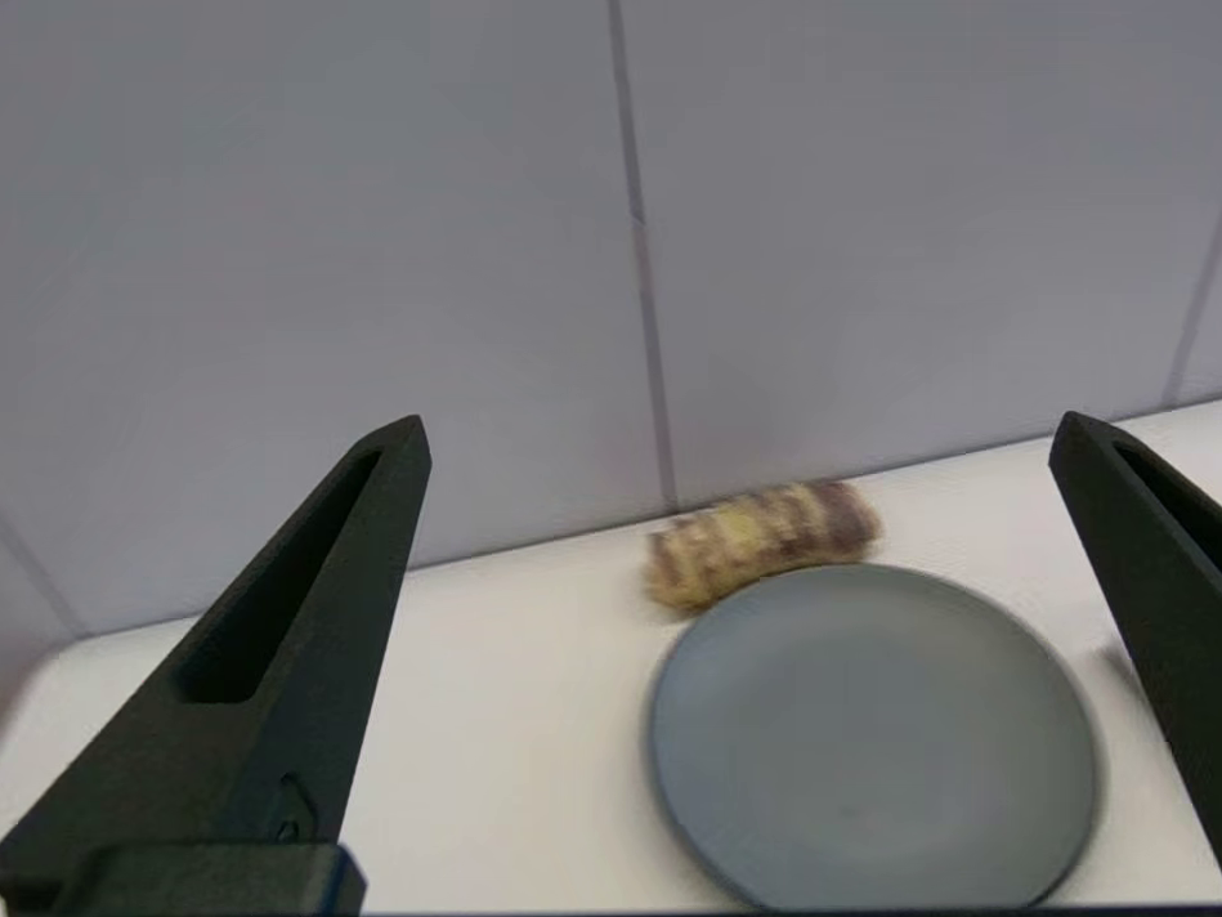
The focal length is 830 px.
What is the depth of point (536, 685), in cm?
49.6
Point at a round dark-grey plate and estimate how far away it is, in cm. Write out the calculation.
Location: (874, 738)
Edges: (648, 739), (1092, 733)
Apparent span = √((1092 − 648)² + (739 − 733)²) = 444 px
Physical span ≈ 22.4 cm
Distance = focal length × physical span ÷ apparent span = 830 × 22.4 ÷ 444 = 41.9 cm
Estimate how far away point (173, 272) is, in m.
0.435
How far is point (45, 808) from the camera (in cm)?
6.2
